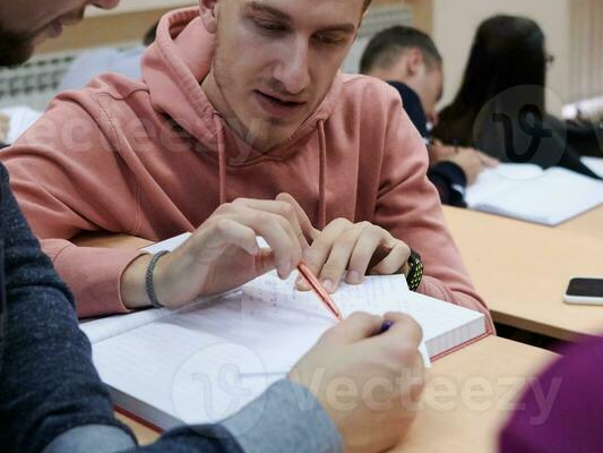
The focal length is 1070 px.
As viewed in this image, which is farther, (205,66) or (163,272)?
(205,66)

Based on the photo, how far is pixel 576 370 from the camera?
485 millimetres

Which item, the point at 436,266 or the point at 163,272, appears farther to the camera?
the point at 436,266

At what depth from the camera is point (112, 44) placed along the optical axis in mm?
3710

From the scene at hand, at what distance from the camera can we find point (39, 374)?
1.00 meters

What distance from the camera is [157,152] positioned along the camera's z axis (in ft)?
5.27

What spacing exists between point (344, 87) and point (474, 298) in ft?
1.43

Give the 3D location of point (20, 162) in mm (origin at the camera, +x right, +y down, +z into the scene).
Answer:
(-400, -92, 1518)

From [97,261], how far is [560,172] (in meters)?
1.81

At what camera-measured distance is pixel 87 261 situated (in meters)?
1.34

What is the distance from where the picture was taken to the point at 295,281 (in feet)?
4.22

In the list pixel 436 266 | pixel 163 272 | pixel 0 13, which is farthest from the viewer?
pixel 436 266

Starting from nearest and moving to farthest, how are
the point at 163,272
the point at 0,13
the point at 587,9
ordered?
the point at 0,13, the point at 163,272, the point at 587,9

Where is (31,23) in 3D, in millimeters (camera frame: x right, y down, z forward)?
(-239, -180, 935)

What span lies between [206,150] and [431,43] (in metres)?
2.02

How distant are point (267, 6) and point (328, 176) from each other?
12.1 inches

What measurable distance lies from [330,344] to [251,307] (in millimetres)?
256

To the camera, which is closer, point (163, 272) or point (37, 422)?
point (37, 422)

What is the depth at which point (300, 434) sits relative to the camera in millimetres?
870

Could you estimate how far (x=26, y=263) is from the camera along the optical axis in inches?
45.5

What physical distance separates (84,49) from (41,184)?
225cm

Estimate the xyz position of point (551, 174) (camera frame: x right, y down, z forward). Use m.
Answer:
(0.66, -0.14, 2.83)

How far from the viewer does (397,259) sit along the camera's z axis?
1380 mm
